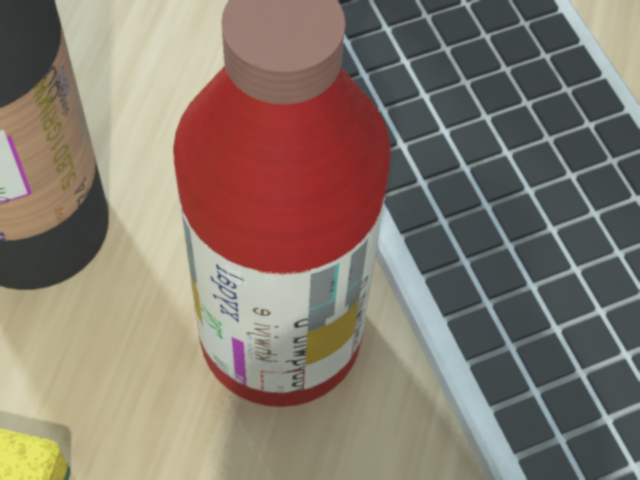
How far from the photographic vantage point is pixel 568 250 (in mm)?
436

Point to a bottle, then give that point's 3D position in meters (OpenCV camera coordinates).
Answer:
(281, 202), at (-0.010, -0.010, 0.300)

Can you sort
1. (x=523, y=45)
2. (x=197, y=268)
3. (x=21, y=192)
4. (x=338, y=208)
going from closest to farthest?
1. (x=338, y=208)
2. (x=197, y=268)
3. (x=21, y=192)
4. (x=523, y=45)

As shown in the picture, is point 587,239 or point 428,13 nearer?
point 587,239

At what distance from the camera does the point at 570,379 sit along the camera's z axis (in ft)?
1.350

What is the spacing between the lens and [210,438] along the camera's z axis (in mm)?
411

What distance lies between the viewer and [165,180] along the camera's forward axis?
0.463 metres

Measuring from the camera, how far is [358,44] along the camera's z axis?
479 millimetres

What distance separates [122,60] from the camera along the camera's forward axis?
1.613ft

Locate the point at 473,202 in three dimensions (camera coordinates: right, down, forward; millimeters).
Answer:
(60, -15, 443)

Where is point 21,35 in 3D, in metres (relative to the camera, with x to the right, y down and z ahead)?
(-0.085, -0.058, 0.323)

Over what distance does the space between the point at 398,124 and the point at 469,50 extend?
50mm

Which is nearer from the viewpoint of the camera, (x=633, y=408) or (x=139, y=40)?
(x=633, y=408)

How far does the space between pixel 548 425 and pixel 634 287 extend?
0.067 m

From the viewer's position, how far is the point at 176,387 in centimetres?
42.0

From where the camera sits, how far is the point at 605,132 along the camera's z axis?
1.513ft

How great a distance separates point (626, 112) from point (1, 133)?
25.7 cm

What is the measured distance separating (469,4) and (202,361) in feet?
0.649
